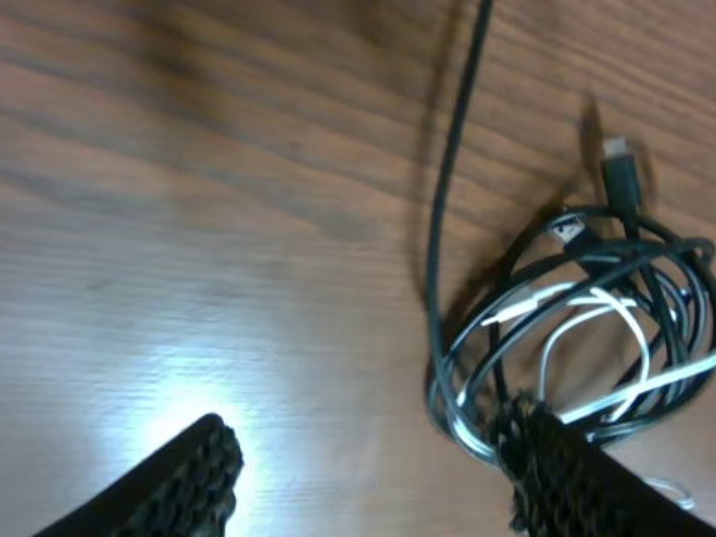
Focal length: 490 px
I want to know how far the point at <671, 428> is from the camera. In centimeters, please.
about 28.9 cm
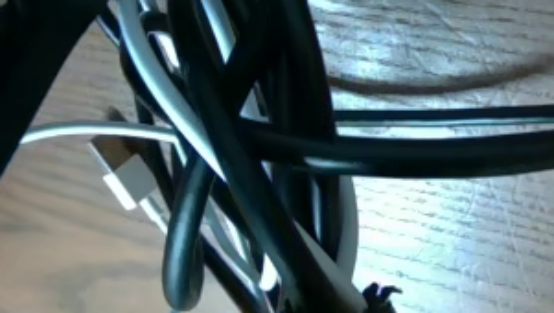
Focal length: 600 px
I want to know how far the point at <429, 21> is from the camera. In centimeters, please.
about 14.5 cm
